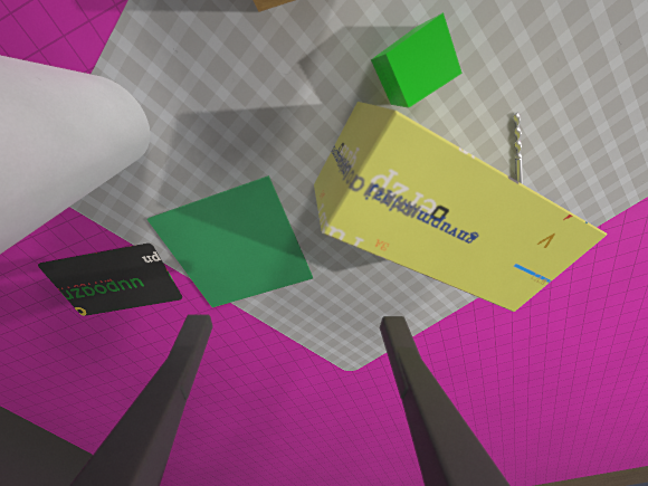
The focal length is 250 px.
(1) For alignment with the box @ (444, 210), what lateral step should the arm take?
Solution: Right: 0.059m
(2) how far ahead along the gripper direction is the box @ (444, 210)
Solution: 0.017m
(3) To aim at the drill bit @ (517, 148), where should the TCP go, across and up or down?
Solution: Right: 0.129m and up: 0.052m
(4) how much do we translate the arm in the plane perpendicular to the gripper's axis to target the cube @ (418, 63)
Solution: Right: 0.052m and up: 0.094m
(5) Say whether the arm needs to shift left or right to align with the cup @ (27, 149).
Solution: Left
(6) can u tell if the card @ (113, 279) is left or right of gripper
Solution: Left
(7) Shift the hand to face the spot at (284, 407): how much over and up or down?
Solution: Left: 0.019m and down: 0.230m
